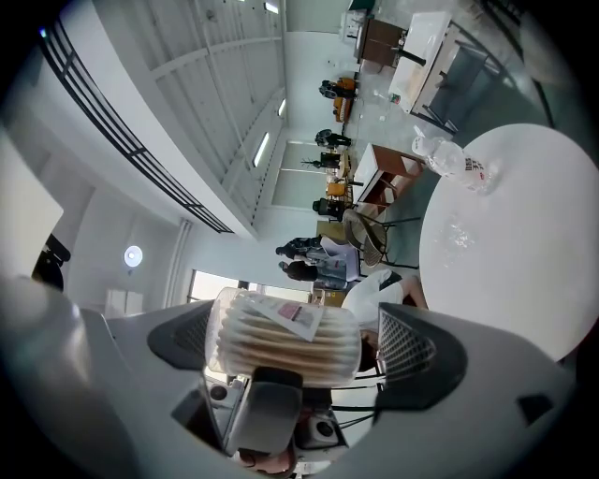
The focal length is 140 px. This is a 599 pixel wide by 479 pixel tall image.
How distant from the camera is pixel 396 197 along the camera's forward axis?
1622 millimetres

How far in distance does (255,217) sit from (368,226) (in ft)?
12.642

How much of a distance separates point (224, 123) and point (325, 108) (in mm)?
4601

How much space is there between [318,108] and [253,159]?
13.506 ft

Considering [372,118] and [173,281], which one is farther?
[173,281]

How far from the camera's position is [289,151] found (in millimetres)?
5099

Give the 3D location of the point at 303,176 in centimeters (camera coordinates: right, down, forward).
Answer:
(24.8, -215.8, 488.8)

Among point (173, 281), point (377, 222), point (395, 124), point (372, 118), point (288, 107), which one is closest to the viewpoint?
point (377, 222)

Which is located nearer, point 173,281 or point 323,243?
point 323,243

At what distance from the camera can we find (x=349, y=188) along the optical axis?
3.831 metres

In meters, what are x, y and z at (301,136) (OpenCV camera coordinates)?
(0.209, -4.165, 5.186)

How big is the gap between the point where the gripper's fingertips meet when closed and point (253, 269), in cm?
415.4

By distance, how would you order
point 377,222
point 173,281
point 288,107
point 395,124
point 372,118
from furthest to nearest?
point 288,107, point 173,281, point 372,118, point 395,124, point 377,222

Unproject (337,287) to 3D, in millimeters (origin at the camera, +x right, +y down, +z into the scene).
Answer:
(885, 1131, 2922)

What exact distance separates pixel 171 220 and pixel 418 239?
543.5 cm

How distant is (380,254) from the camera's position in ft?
3.523

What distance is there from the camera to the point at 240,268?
3.963 m

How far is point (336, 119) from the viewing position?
4.665 m

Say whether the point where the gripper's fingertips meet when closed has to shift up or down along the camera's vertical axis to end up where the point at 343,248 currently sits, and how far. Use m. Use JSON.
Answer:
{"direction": "down", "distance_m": 0.103}

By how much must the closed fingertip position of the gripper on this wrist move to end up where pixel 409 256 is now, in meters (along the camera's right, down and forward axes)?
(1.101, 0.150, 1.051)

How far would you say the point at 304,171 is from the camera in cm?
489.4

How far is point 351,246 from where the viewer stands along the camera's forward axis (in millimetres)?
1661

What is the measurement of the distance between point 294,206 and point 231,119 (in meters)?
3.019

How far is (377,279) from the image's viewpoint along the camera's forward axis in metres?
0.922

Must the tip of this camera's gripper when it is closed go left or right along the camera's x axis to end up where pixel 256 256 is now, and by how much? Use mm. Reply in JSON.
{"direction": "left", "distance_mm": 1165}

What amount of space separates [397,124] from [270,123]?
12.081 ft

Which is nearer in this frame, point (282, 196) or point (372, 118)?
point (372, 118)
